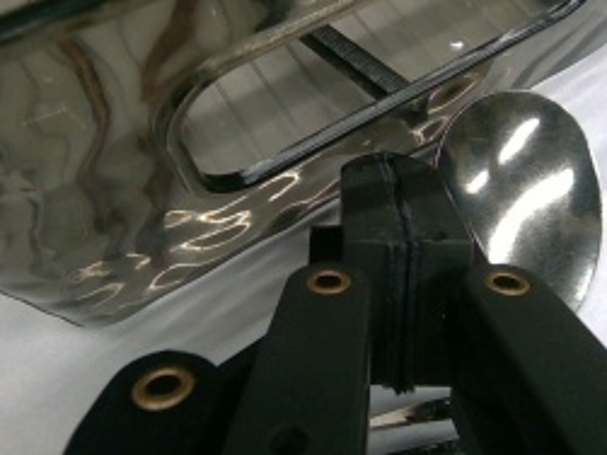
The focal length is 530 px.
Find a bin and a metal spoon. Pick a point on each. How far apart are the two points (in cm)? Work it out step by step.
Bin: at (8, 151), depth ≈ 5.1 cm
Metal spoon: at (530, 192), depth ≈ 9.1 cm
Gap across the image ≈ 6.6 cm
Depth gap = 9.1 - 5.1 = 4.0 cm
Distance = √(gap across the image² + depth gap²) = √(6.6² + 4.0²) = 7.7 cm
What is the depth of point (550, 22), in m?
0.10
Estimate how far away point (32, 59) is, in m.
0.04
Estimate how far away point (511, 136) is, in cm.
10.2
